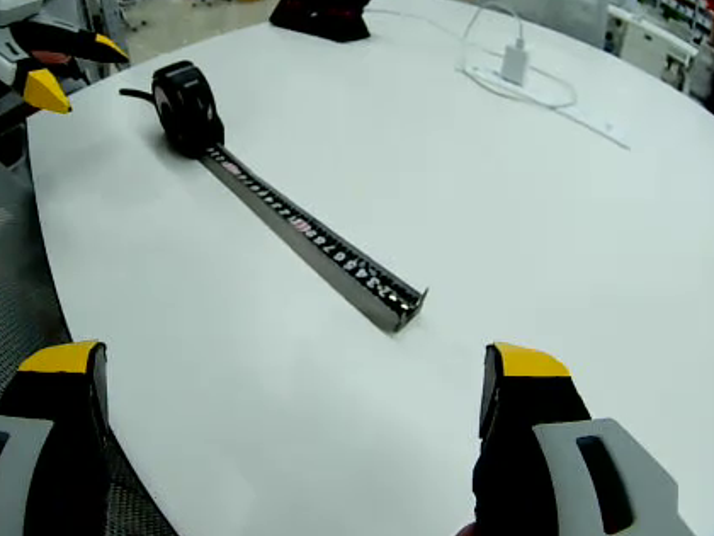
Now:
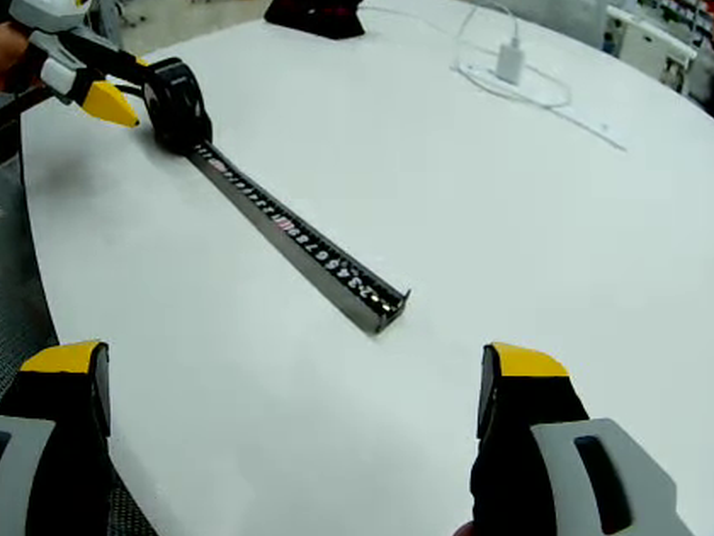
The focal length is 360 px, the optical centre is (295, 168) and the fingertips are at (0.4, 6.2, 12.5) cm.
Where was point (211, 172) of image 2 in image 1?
[224, 175]
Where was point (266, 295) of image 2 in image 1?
[278, 295]
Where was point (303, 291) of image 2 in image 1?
[319, 292]
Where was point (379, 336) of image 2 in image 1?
[398, 334]
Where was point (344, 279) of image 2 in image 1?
[362, 279]
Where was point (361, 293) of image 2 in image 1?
[379, 293]
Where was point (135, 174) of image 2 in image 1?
[146, 177]
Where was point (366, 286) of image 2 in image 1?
[384, 286]
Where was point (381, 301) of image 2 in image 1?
[399, 300]
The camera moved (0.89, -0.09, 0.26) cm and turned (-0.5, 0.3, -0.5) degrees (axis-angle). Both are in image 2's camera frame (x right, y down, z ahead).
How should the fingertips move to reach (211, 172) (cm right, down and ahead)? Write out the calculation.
In image 1: (224, 175)
Lens distortion: small
With the camera's turn undone = (224, 175) rotated by (0.5, -0.3, 0.5) degrees = (222, 171)
Shift in x = 222 - 211 = 11 px
Pixels from centre = 222 - 295 = -73 px
Depth = (focal length * move right - pixels from centre * move ahead) / shift = (360 * 0.89 - (-73) * 0.26) / 11 = (320.4 - (-18.98)) / 11 = 339.38 / 11 = 30.9 cm
Right of the camera = (x - centre x) * depth / focal length = (211 - 295) * 30.9 / 360 = -7.2 cm
Down from the camera = (y - centre y) * depth / focal length = (172 - 168) * 30.9 / 360 = 0.3 cm
Offset = (right, down, depth) - fingertips = (-7.2, 0.3, 30.9) - (0.4, 6.2, 12.5) = (-7.6, -5.9, 18.4) cm
If I closed now, would that point be between the fingertips? no
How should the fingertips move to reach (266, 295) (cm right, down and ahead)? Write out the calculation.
In image 1: (278, 295)
Lens distortion: small
With the camera's turn undone = (278, 295) rotated by (0.5, -0.3, 0.5) degrees = (275, 291)
Shift in x = 275 - 266 = 9 px, too small to triangulate
Depth: about 21.9 cm
Right of the camera: about -1.9 cm
Down from the camera: about 8.1 cm
Offset = (right, down, depth) - fingertips = (-1.9, 8.1, 21.9) - (0.4, 6.2, 12.5) = (-2.3, 1.9, 9.4) cm
If I closed now, would that point be between the fingertips? no
